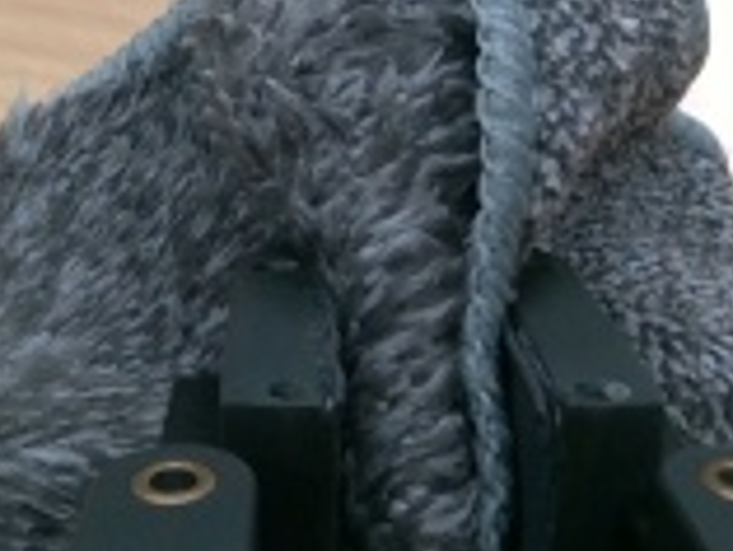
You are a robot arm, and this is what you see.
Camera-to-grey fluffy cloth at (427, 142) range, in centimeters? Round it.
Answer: 9 cm
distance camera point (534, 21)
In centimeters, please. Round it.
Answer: 9 cm
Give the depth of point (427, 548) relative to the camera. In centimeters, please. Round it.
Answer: 8 cm
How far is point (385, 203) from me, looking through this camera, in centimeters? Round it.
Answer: 9 cm
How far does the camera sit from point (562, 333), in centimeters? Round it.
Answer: 8 cm
